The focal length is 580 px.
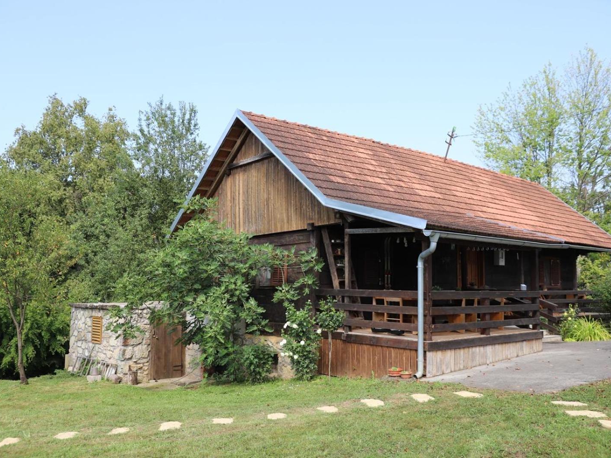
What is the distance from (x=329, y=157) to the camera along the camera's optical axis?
1362cm

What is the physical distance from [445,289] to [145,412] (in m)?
8.08

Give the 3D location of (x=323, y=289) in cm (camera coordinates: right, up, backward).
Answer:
(38, -128, -1223)

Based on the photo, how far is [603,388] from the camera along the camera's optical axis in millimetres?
8461

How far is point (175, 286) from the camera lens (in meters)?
12.8

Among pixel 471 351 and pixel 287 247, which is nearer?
pixel 471 351

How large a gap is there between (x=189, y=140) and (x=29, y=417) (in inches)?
698

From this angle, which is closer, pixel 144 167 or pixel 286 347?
pixel 286 347

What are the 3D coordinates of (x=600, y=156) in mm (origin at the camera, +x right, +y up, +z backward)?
(15000, 3690, -29056)

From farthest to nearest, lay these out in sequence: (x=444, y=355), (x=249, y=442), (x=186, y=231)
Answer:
(x=186, y=231)
(x=444, y=355)
(x=249, y=442)

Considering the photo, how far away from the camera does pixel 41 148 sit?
3675cm

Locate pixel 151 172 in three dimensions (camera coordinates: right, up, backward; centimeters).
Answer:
(-671, 246, -2525)

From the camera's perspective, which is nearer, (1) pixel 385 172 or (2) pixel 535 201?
(1) pixel 385 172

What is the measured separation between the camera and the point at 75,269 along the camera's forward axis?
1086 inches

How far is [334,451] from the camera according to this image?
6.28 metres

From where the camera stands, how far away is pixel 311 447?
641cm

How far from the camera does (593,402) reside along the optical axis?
7718 mm

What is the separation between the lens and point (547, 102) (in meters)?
30.2

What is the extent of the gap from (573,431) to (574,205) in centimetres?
2622

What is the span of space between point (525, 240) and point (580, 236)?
7490 mm

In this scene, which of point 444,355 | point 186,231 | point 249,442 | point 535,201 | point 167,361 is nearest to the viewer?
point 249,442

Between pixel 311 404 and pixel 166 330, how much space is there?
26.3 feet

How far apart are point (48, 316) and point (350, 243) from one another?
11.6 meters
